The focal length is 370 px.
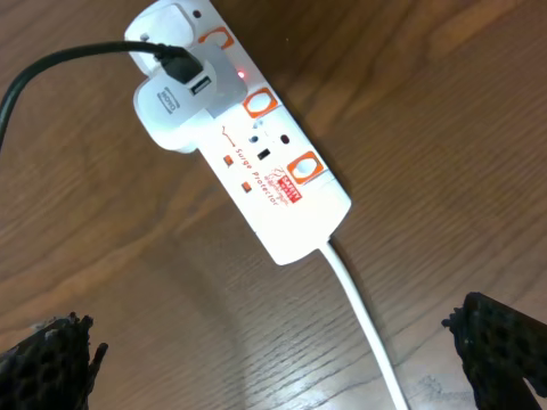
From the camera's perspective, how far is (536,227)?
25.1 centimetres

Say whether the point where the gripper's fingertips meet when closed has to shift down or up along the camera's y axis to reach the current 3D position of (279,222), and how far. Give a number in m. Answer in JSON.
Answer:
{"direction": "up", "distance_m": 0.023}

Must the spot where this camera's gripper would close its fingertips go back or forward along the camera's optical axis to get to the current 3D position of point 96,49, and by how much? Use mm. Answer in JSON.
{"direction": "forward", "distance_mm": 67}

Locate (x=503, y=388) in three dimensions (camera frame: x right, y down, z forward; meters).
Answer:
(0.044, 0.036, 0.073)

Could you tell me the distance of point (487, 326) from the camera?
8.2cm

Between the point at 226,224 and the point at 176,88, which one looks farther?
the point at 226,224

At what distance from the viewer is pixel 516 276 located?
25.2cm

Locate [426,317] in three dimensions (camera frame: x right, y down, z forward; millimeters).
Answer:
(106, 78, 261)

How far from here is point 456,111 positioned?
25.7 centimetres

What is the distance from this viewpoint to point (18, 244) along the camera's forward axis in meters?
0.306

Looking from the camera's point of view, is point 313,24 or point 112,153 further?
point 112,153

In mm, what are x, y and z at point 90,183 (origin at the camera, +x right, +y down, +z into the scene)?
(-150, -17, 296)

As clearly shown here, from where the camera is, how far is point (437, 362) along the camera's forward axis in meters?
0.260

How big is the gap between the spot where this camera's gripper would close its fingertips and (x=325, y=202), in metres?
0.159

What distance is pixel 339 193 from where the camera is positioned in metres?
0.248

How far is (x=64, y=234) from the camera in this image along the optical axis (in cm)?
30.0

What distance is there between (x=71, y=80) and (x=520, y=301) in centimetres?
37.6

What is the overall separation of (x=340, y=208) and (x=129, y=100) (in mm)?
187

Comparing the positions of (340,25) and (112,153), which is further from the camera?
(112,153)

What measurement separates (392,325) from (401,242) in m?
0.059

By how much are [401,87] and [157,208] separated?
0.663 feet

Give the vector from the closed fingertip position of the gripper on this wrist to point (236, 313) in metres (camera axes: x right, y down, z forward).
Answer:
(-0.024, 0.048, 0.185)

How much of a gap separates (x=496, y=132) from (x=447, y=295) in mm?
115

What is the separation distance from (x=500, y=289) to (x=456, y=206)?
0.206 ft

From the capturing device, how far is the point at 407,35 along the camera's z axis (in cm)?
26.1

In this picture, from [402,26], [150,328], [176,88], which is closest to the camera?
[176,88]

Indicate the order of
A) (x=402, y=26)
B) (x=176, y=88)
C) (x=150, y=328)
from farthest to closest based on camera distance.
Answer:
(x=150, y=328)
(x=402, y=26)
(x=176, y=88)
